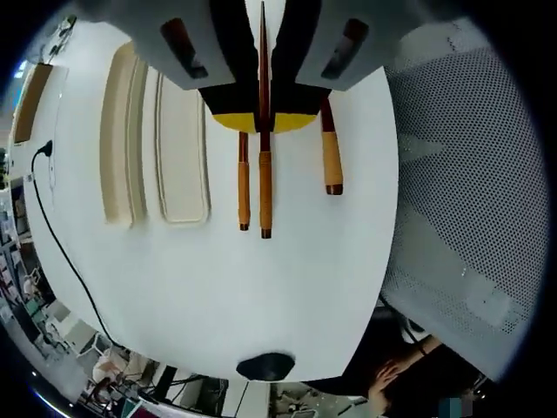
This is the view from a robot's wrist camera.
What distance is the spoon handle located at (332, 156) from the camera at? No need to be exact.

14cm from the camera.

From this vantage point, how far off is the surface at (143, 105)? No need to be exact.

14cm.

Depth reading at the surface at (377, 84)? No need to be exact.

That's 12cm.

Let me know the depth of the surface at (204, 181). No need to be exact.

The surface at (204, 181) sits about 16cm away.

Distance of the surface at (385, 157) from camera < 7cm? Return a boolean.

false

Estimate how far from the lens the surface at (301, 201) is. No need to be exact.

About 16cm from the camera.

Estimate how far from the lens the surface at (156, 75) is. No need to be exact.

The camera is 13cm from the surface at (156, 75).

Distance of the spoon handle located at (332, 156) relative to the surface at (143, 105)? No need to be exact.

Close to 20cm.

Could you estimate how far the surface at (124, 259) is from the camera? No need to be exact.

19cm or so.

